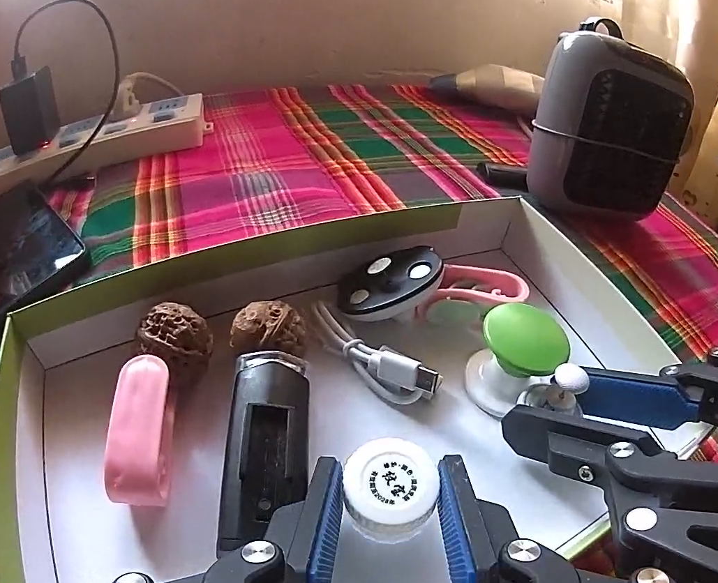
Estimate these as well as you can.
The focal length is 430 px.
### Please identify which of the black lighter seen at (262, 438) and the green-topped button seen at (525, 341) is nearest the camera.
The black lighter

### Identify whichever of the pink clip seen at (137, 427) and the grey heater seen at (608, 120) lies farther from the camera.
The grey heater

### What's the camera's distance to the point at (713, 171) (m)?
0.632 m

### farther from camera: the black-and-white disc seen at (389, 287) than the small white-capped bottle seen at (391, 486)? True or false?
True

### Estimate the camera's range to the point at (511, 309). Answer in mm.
151 mm

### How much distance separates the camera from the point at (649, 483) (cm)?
7.9 cm

